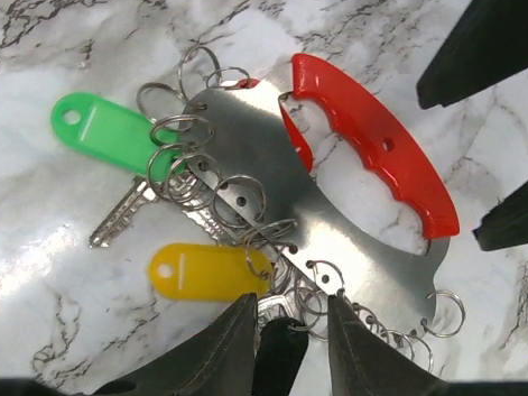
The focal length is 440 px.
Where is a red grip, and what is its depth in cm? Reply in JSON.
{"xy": [390, 154], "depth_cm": 20.9}
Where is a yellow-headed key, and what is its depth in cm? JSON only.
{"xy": [186, 272], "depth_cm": 17.2}
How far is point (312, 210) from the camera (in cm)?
19.9
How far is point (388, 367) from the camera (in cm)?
8.7
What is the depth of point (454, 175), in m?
0.234
